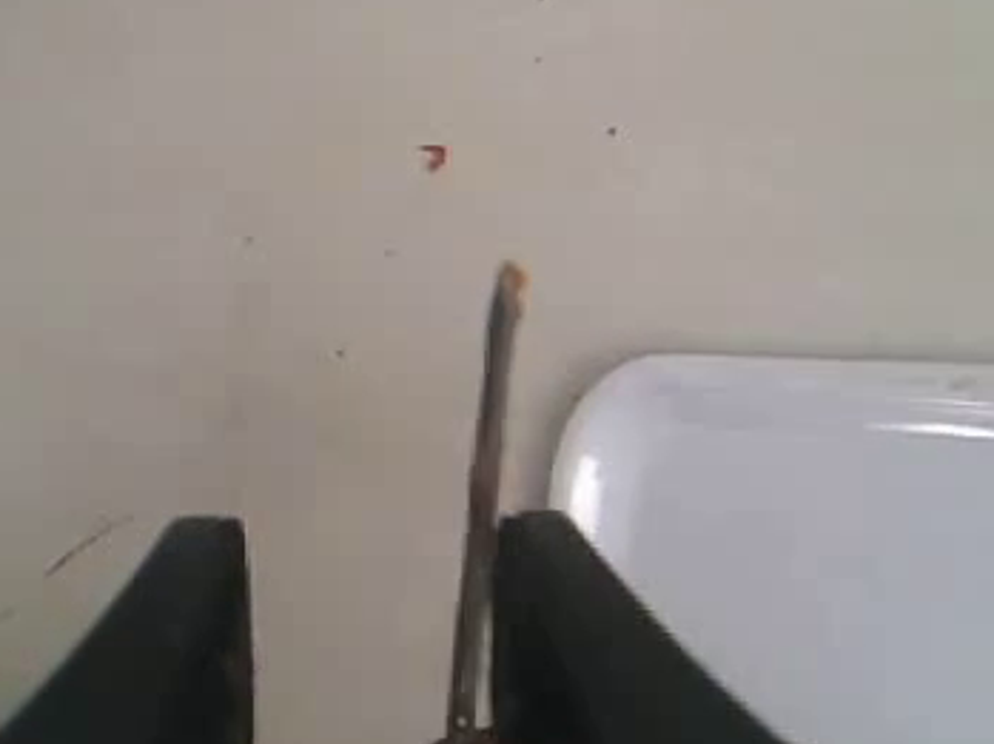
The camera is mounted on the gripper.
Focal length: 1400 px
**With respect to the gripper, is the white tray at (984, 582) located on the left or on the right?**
Right.

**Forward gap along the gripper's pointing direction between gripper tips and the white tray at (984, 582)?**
About 4.9 in.

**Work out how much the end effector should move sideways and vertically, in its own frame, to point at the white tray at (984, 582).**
Right: 4.7 in, down: 3.3 in.

